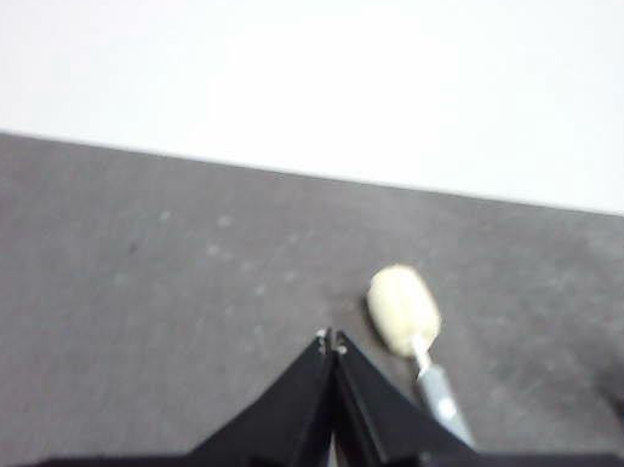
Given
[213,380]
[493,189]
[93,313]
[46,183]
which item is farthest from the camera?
[493,189]

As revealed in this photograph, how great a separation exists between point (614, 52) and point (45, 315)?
0.836 meters

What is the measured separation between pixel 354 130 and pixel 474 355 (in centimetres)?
40.3

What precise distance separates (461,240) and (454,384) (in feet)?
1.060

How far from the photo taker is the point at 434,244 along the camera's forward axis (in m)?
0.707

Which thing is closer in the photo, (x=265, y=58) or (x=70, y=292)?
(x=70, y=292)

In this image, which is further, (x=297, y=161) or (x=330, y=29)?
(x=297, y=161)

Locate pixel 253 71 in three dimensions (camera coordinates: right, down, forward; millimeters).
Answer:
(-76, -213, 730)

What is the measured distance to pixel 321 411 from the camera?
0.350ft

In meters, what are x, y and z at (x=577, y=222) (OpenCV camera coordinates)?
(0.454, -0.020, 0.930)

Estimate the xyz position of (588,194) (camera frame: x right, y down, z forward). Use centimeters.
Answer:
(47.5, -6.8, 93.5)

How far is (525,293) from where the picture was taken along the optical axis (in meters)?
0.640

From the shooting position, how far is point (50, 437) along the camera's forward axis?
12.79 inches

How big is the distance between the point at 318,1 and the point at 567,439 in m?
0.570

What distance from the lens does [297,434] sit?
3.35 inches

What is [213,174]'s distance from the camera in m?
0.757

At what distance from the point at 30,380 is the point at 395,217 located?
51.6 cm

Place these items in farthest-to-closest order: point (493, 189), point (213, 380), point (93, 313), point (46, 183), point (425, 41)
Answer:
1. point (493, 189)
2. point (425, 41)
3. point (46, 183)
4. point (93, 313)
5. point (213, 380)

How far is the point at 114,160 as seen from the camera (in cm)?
72.4

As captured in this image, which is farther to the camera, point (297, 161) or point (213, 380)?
point (297, 161)

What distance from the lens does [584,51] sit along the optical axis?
2.654 feet

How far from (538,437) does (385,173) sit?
0.497 metres

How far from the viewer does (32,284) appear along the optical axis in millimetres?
452
